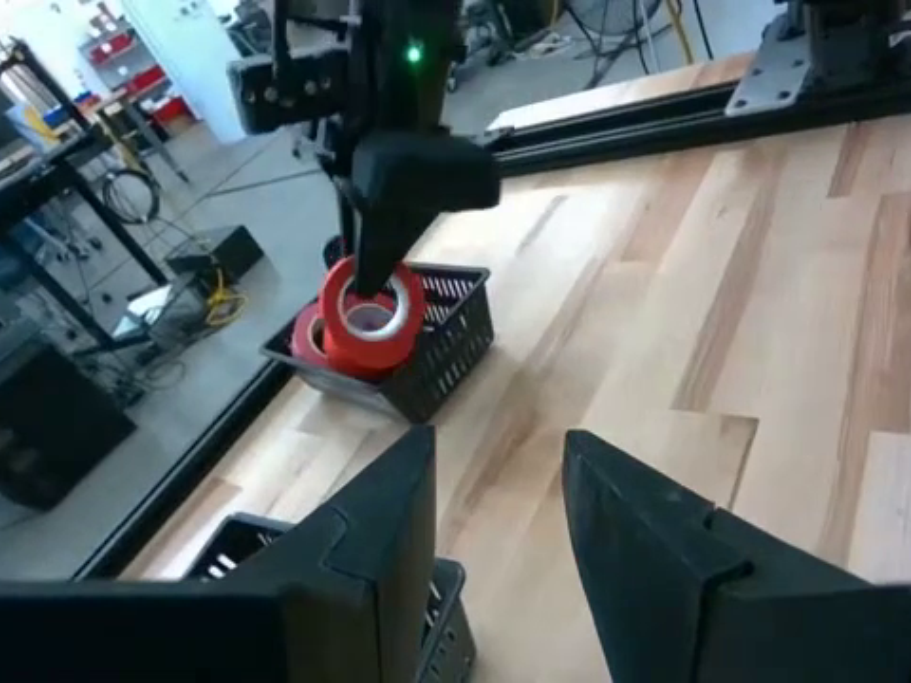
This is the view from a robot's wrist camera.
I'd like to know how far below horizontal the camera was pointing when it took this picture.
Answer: 33°
